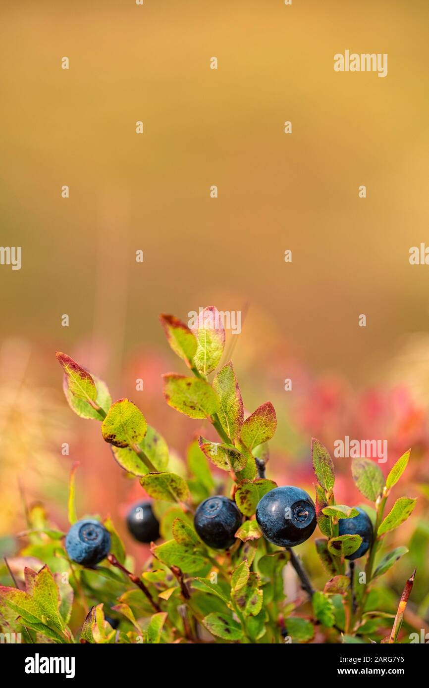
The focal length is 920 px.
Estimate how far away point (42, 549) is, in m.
0.153
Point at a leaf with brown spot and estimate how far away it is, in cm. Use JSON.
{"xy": [124, 424], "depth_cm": 12.7}
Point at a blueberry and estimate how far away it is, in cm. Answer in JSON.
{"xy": [286, 516], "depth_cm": 12.0}
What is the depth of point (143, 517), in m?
0.159
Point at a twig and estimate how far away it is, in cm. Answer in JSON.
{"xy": [402, 609], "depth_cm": 11.9}
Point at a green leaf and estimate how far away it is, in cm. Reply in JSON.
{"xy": [229, 401], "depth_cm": 12.4}
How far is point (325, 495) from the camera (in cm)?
12.2
